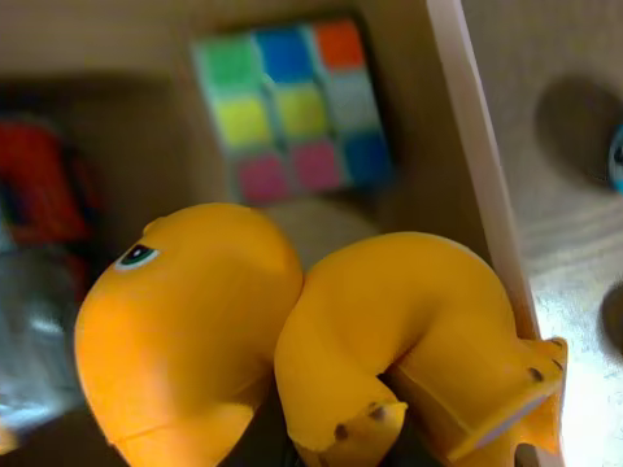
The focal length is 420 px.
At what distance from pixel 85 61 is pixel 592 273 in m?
0.284

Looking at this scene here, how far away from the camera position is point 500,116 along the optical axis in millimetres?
224

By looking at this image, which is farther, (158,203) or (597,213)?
(597,213)

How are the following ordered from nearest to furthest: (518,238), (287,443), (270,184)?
1. (287,443)
2. (270,184)
3. (518,238)

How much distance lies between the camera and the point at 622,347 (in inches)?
9.41

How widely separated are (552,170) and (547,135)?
0.065 ft

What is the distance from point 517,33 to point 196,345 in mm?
236

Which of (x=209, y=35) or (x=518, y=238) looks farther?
(x=518, y=238)

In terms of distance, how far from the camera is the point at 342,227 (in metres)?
0.207

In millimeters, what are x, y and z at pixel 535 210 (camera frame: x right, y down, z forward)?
(125, -13, 228)

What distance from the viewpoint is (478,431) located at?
0.073 m

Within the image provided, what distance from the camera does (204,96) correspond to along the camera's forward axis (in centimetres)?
19.6

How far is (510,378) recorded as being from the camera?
0.076 m

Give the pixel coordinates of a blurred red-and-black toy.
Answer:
(9,195)

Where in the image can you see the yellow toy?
(308, 337)

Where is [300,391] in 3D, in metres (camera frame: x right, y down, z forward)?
(-0.002, 0.027, 0.073)

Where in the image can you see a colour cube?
[288, 110]

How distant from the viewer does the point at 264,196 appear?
0.624 feet

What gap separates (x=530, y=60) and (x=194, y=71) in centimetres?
18.0

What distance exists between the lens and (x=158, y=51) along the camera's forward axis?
0.632ft
